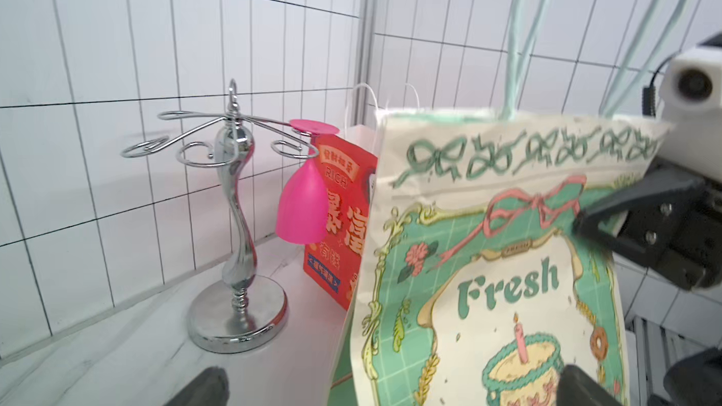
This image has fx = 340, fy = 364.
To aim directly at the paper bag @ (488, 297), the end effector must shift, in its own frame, down.
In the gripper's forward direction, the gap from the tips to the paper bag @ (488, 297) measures 8 centimetres.
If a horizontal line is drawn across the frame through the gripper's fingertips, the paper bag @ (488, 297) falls above it.
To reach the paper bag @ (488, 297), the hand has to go right.
